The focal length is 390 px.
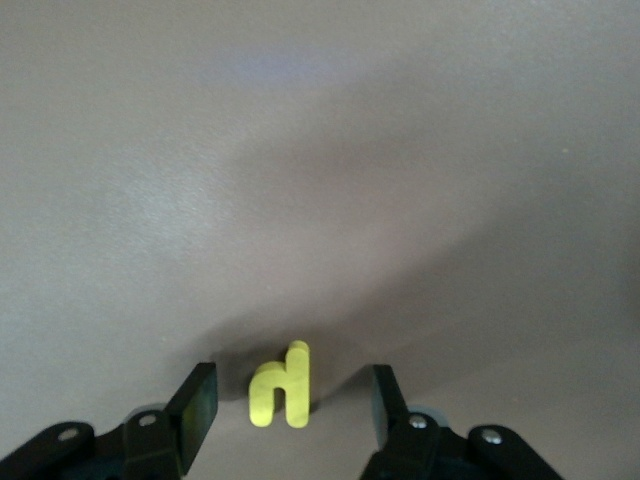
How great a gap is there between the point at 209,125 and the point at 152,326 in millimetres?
82

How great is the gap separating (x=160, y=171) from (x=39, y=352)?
0.302ft

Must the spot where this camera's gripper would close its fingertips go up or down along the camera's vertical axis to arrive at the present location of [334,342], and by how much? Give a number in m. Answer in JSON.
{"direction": "up", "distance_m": 0.020}

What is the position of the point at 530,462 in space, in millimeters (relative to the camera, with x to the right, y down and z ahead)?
(51, 54, 94)

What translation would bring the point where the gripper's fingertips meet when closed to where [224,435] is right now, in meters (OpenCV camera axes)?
(-0.030, 0.022, -0.003)

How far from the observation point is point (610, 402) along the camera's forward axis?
15.3 centimetres

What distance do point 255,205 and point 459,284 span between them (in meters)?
0.083

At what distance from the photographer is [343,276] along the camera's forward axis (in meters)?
0.148

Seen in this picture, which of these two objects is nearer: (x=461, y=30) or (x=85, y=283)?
(x=461, y=30)

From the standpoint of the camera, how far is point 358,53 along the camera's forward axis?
5.29 inches

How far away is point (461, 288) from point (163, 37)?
142mm

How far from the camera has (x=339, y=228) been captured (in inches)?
5.71

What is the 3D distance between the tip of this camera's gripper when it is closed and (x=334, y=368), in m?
0.020

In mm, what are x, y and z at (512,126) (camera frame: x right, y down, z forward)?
(68, -41, 137)

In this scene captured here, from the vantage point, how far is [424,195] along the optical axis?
142mm

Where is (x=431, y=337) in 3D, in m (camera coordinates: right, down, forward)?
(0.043, 0.038, 0.151)

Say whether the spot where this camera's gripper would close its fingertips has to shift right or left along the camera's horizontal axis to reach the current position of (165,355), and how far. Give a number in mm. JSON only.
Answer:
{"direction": "left", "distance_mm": 53}

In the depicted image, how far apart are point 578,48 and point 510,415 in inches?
5.50

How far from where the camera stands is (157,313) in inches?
6.03

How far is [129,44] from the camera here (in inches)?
5.37

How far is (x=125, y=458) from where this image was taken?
96 mm

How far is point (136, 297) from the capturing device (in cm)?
15.2
